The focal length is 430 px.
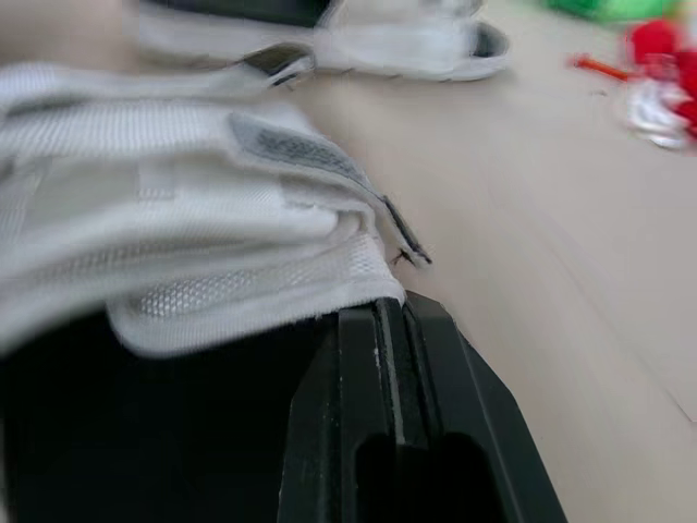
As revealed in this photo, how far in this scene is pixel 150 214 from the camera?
0.075 m

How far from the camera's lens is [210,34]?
9.89 inches

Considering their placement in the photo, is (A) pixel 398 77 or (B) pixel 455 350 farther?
(A) pixel 398 77

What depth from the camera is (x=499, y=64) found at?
0.300 meters

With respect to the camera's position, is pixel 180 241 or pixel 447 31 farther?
pixel 447 31

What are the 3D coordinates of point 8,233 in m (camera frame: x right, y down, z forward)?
(-0.059, -0.005, 0.073)

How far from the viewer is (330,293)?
0.270 feet

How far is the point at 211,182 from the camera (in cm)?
8.2

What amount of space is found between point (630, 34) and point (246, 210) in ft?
1.453

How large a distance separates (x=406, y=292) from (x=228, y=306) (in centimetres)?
3.6

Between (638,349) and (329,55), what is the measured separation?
0.768 ft

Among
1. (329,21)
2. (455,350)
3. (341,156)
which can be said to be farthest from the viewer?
(329,21)

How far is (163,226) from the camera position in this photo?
76mm

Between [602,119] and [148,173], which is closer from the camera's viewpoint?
[148,173]

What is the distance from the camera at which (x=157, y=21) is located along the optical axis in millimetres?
244

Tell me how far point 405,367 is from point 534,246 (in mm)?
154

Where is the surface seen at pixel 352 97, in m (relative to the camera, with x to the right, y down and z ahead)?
(0.001, -0.104, 0.269)

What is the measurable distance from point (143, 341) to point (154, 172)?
0.032 meters

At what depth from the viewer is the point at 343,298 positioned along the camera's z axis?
0.268 feet

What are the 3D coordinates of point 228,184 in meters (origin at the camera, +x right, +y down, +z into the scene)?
(-0.024, -0.015, 0.083)

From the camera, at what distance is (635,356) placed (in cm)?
16.2

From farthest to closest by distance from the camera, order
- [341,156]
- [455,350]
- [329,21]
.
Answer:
[329,21]
[341,156]
[455,350]
